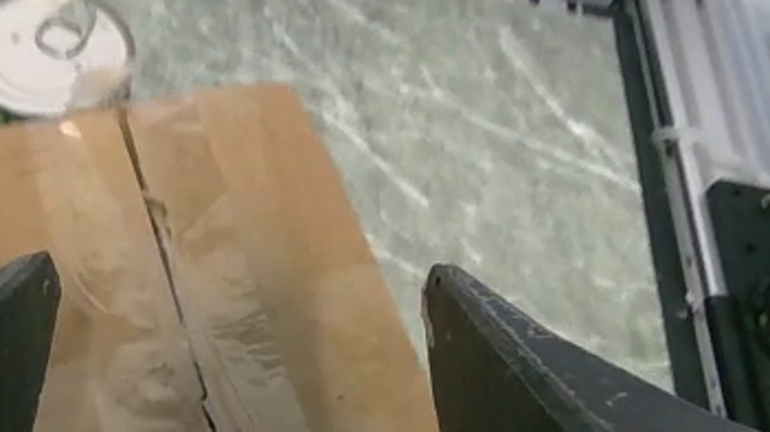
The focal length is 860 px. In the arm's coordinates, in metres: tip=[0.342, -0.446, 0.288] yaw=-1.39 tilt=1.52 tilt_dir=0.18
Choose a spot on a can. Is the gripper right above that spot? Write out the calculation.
Can: at (42, 53)
Where the gripper would land: (214, 377)
Gap right in the image ≈ -0.075 m
Gap up in the image ≈ 0.187 m
Image right, in the arm's axes = (cos(yaw), sin(yaw)) = (cos(-1.39), sin(-1.39)) = (0.180, -0.984)
Image up, in the arm's axes = (-sin(yaw), cos(yaw)) = (0.984, 0.180)
Move = gap right × image right + gap up × image up = -0.075 × (0.180, -0.984) + 0.187 × (0.984, 0.180) = (0.171, 0.107) m
New position = tip + move = (0.342, -0.446) + (0.171, 0.107) = (0.513, -0.339) m
Distance to move = √(0.171² + 0.107²) = 0.202 m
Lined up (within 0.02 m)? 0.202 ≥ 0.02, so no
